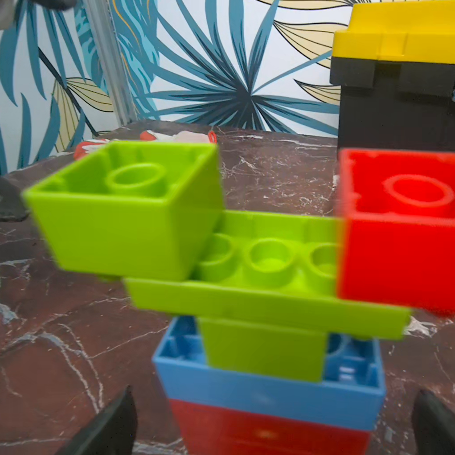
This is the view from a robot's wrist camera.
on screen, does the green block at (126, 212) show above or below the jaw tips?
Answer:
Above
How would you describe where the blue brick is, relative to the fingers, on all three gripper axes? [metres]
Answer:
0.017 m to the right / 0.017 m up / 0.011 m back
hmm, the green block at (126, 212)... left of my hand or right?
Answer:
Left
